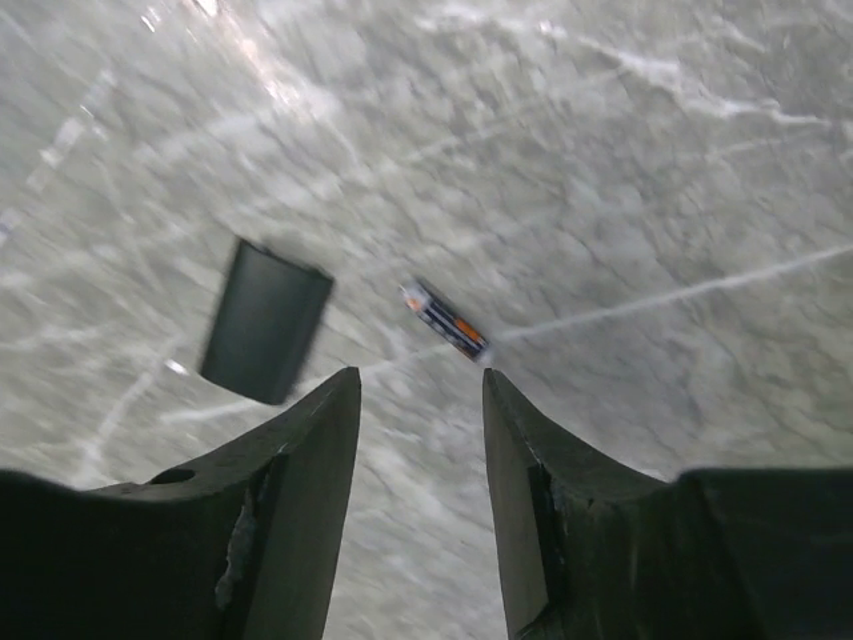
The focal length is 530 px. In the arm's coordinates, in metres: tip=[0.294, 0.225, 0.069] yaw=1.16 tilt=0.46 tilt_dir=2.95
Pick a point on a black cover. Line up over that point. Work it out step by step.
Black cover: pixel (273, 299)
Spot straight below the gripper: (438, 306)
Gap right in the image ≈ -0.062 m
Gap up in the image ≈ 0.002 m
Image right, in the arm's axes = (cos(yaw), sin(yaw)) = (cos(1.16), sin(1.16)) = (0.399, 0.917)
Image up, in the arm's axes = (-sin(yaw), cos(yaw)) = (-0.917, 0.399)
Move = gap right · image right + gap up · image up = -0.062 · (0.399, 0.917) + 0.002 · (-0.917, 0.399) = (-0.027, -0.056) m
Target = tip + move = (0.294, 0.225) + (-0.027, -0.056) = (0.267, 0.169) m
Distance to move = √((-0.027)² + (-0.056)²) = 0.062 m
Lined up before the move (within 0.02 m)? 0.062 ≥ 0.02, so no
